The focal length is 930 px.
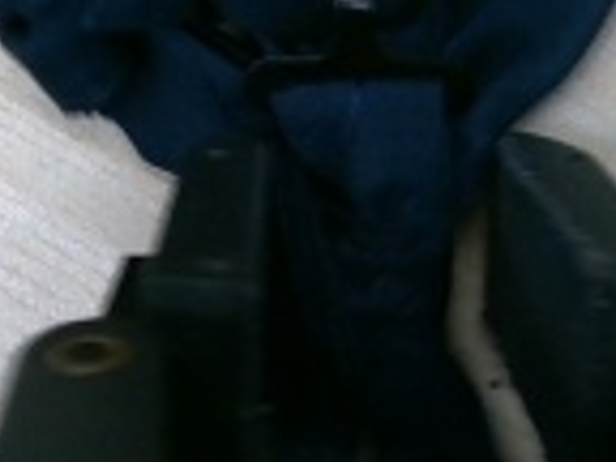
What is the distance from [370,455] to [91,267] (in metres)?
0.041

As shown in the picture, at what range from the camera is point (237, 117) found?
93mm

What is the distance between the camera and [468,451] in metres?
0.096

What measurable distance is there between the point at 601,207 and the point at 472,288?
0.020 metres

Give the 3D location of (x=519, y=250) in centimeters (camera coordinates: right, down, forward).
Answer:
(1.9, 0.2, 8.6)

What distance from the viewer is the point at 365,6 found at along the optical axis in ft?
0.300

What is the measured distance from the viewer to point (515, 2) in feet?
0.298

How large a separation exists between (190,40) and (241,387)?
36mm

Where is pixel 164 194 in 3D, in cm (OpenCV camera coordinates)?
(-1.4, -0.4, 9.4)

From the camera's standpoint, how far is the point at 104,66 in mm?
91

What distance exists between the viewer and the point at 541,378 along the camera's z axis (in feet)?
0.272

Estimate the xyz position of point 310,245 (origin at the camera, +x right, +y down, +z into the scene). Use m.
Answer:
(0.000, 0.001, 0.094)

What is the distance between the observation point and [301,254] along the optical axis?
3.70 inches

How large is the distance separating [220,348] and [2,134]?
2.09 inches

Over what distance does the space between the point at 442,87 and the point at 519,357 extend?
0.027 m

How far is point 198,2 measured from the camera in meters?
0.092

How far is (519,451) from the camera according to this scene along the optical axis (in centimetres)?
9.7

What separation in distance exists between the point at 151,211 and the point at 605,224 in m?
0.045
